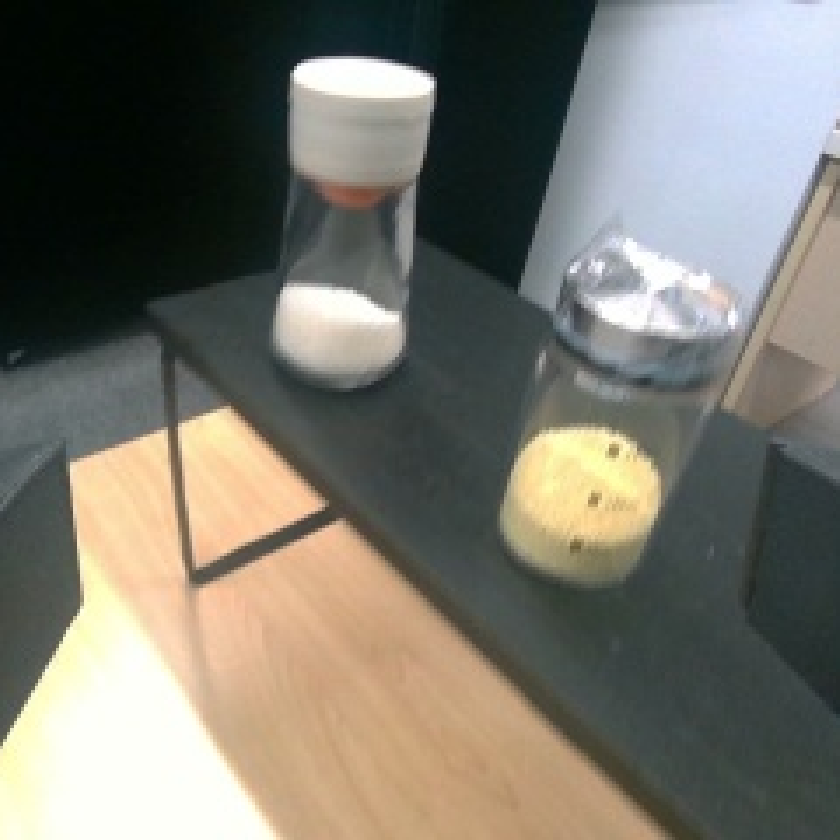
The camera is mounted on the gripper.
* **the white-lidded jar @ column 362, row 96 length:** 15 cm
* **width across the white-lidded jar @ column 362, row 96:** 6 cm
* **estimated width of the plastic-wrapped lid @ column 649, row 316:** 5 cm
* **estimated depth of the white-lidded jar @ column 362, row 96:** 30 cm
